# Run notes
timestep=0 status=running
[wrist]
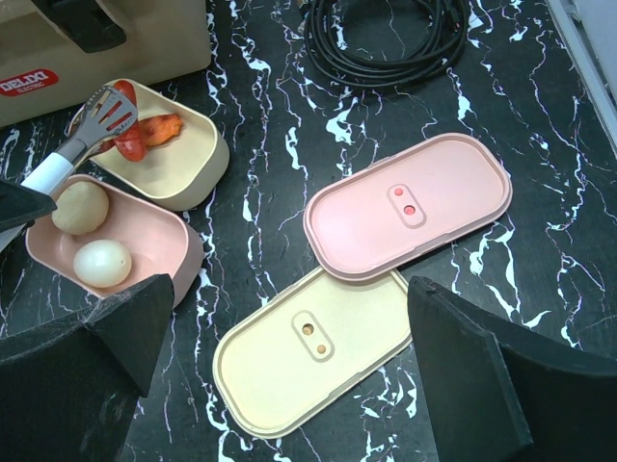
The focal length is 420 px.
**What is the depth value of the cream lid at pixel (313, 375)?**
0.355 m.

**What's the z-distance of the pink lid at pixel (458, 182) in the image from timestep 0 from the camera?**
0.384 m.

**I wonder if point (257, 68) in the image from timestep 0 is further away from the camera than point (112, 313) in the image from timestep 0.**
Yes.

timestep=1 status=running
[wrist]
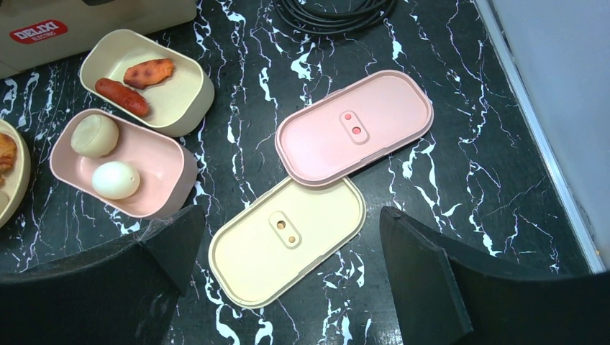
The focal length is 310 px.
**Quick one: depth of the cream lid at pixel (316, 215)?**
0.356 m.

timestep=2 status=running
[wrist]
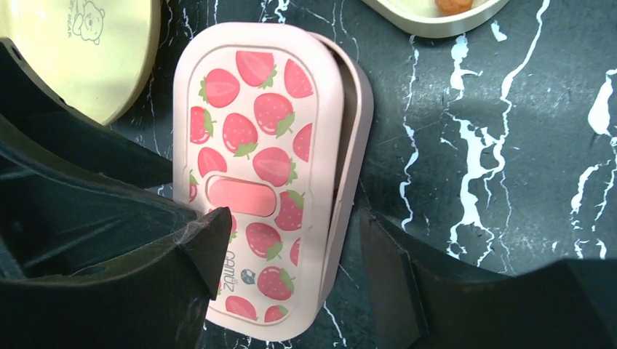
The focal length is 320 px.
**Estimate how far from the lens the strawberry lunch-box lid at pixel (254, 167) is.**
0.177 m.

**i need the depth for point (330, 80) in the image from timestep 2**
0.155 m.

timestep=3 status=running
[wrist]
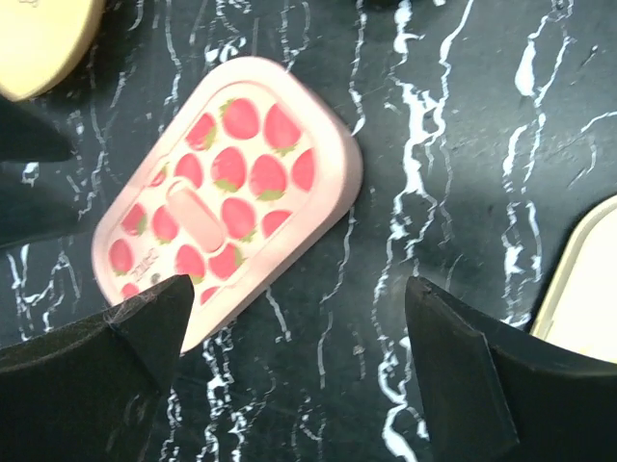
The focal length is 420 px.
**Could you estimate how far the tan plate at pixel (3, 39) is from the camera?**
0.336 m.

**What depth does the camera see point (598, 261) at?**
0.206 m.

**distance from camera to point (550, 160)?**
0.217 m.

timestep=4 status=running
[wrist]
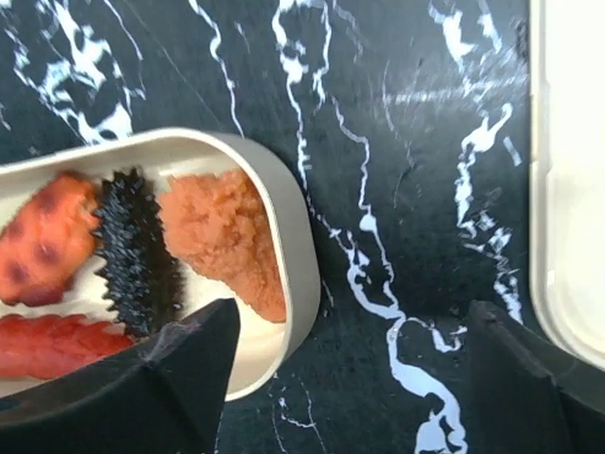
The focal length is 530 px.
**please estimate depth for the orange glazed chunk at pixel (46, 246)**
0.246 m.

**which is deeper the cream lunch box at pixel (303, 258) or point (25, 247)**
Point (25, 247).

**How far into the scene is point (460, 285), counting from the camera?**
0.208 m.

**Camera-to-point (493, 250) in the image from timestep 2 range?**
0.187 m.

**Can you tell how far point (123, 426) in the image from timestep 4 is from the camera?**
0.086 m.

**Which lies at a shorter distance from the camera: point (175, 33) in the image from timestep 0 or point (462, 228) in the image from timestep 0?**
Point (462, 228) in the image from timestep 0.

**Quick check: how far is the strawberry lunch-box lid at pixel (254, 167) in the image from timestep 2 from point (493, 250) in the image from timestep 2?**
0.149 m.

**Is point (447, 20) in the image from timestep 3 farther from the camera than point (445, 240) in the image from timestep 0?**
No.

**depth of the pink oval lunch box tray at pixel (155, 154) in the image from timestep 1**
0.413 m.

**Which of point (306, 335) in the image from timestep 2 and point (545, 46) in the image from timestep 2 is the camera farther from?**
Point (306, 335) in the image from timestep 2.

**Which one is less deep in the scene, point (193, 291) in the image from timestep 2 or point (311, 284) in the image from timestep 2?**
Point (193, 291) in the image from timestep 2.

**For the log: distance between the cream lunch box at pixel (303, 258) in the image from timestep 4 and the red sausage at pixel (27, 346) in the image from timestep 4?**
0.134 m.

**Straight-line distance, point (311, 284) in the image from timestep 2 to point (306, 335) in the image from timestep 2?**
0.091 m.

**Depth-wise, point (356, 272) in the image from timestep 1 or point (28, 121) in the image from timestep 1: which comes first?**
Point (356, 272) in the image from timestep 1.

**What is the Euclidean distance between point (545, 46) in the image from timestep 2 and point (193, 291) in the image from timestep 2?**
0.199 m.

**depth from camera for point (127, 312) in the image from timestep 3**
0.104 m.

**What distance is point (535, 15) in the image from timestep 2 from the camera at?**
0.160 m.

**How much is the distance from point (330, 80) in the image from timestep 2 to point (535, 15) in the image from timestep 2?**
0.111 m.

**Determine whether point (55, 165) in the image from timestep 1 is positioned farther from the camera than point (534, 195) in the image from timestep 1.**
Yes.

